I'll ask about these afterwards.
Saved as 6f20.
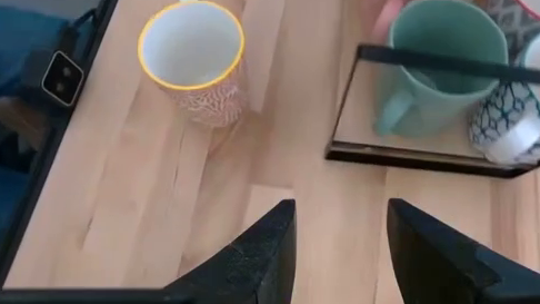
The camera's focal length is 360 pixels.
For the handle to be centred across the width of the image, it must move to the left.
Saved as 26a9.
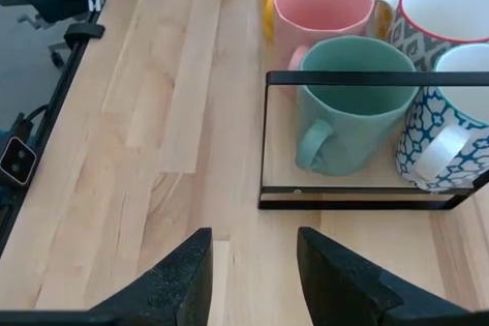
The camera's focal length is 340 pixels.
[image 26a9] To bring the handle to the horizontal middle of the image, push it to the left.
